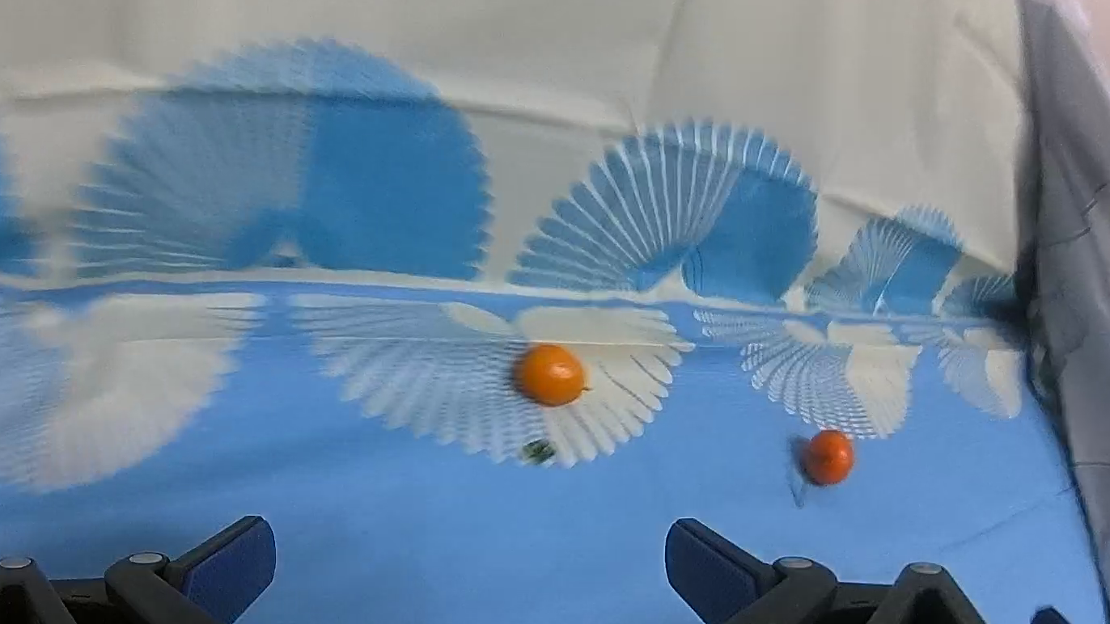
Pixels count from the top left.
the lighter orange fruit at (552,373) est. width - 5 centimetres
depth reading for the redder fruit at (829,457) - 37 centimetres
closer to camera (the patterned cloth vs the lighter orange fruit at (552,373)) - the patterned cloth
